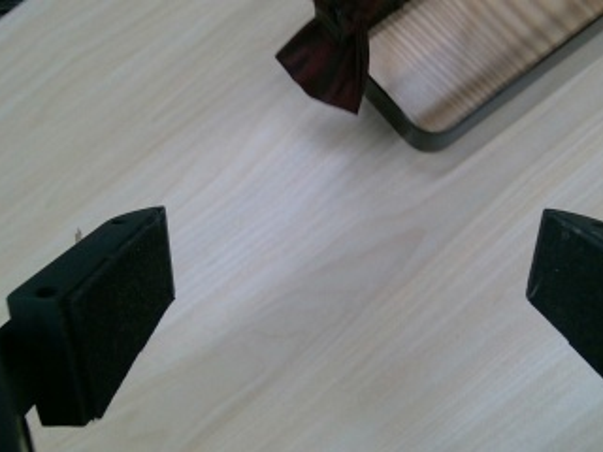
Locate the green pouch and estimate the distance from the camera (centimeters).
I don't see the green pouch anywhere in the frame.

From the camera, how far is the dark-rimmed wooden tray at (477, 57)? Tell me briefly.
About 25.8 centimetres from the camera.

